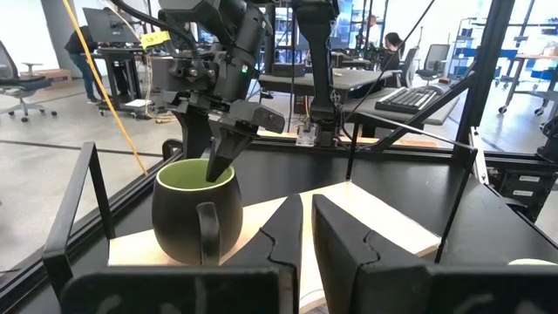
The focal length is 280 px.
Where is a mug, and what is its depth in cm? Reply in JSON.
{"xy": [196, 209], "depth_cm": 28.8}
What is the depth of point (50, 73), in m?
4.994
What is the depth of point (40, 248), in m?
1.687
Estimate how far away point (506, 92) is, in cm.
466.4
